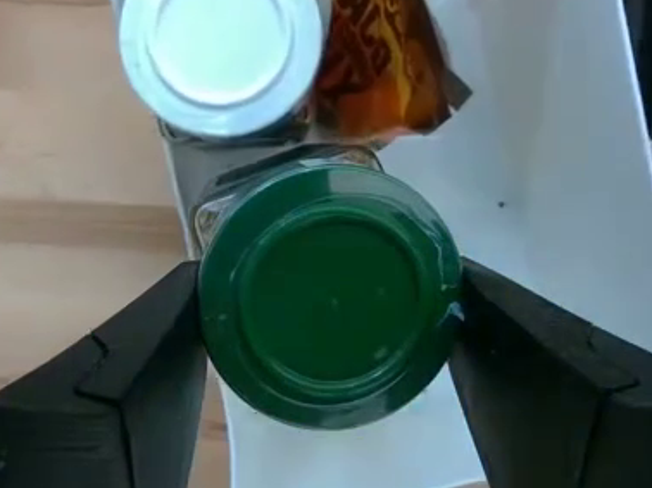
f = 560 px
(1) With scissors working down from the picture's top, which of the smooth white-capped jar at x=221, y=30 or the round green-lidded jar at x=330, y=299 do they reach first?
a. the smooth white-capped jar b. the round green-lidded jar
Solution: a.
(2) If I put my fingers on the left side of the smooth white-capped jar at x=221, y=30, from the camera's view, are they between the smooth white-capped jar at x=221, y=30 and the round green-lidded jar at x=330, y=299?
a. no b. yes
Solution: a.
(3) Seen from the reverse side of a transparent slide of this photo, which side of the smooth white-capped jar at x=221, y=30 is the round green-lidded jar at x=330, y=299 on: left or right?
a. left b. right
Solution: a.
